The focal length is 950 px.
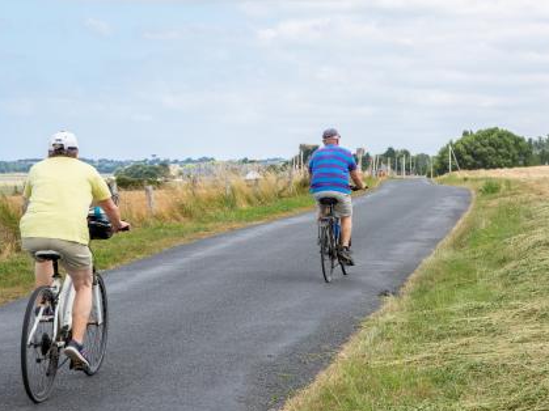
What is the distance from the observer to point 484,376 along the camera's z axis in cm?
689

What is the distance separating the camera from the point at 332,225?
14.0 metres

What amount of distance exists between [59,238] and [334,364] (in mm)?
2555

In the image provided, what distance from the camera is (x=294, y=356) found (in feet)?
28.2

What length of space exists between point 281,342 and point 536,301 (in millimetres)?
2641

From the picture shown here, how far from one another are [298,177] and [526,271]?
92.5 ft

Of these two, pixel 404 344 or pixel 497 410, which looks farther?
pixel 404 344

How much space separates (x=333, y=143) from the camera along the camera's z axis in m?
13.9

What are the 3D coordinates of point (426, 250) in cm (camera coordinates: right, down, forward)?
(279, 83, 1740)

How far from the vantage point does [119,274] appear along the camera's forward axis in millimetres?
14910

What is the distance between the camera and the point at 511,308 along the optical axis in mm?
9551

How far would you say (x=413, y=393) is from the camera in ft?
21.9

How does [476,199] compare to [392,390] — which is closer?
[392,390]

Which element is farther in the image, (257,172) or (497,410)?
(257,172)

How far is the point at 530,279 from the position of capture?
37.7 ft

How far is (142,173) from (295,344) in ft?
128

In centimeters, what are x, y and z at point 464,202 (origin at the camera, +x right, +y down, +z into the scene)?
(657, -11, 3269)

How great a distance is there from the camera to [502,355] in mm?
7317

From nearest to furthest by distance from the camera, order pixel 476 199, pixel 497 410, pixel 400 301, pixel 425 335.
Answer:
pixel 497 410, pixel 425 335, pixel 400 301, pixel 476 199

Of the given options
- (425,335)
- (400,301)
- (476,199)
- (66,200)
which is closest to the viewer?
(66,200)

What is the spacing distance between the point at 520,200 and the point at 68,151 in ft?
73.3

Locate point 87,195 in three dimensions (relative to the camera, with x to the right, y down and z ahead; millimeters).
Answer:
(-1433, -75, 7280)

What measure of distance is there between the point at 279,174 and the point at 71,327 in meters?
30.4
